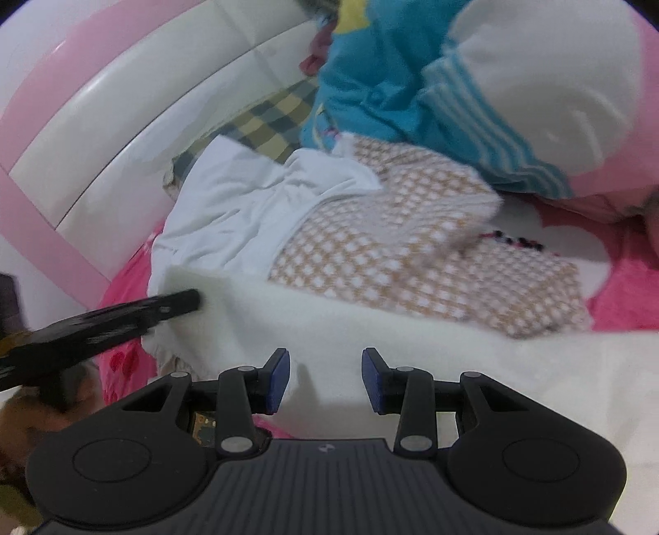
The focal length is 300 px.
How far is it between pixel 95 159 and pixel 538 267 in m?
0.890

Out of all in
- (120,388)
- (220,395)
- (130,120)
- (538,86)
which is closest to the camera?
(220,395)

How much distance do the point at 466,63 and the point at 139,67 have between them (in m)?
0.748

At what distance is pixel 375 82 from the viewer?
0.355 meters

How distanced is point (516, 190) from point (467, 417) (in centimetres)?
29.7

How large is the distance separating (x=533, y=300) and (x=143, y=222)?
2.642 feet

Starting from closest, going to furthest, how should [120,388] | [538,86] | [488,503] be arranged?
1. [488,503]
2. [538,86]
3. [120,388]

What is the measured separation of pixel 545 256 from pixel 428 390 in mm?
268

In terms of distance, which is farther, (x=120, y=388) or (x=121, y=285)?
(x=121, y=285)

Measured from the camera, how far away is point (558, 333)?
0.219 m

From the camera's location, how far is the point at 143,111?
57.0 centimetres

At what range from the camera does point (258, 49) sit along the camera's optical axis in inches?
24.37

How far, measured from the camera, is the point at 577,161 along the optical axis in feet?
0.530

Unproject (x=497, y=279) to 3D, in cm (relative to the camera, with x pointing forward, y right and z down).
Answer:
(26.0, 16.0, -0.4)

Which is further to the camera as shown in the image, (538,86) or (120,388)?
(120,388)

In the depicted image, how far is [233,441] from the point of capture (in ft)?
0.201

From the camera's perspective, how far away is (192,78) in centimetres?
59.4

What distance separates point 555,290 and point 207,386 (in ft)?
0.988

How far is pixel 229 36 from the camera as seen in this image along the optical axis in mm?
578

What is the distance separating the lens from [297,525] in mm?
39

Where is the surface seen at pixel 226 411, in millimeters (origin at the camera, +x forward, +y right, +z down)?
(74, -27, 34)

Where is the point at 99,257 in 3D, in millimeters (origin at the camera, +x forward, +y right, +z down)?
(639, -599, -67)
